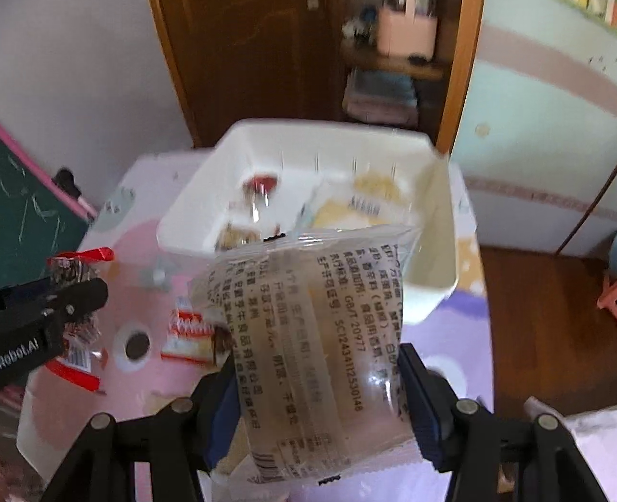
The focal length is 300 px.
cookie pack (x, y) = (185, 328)
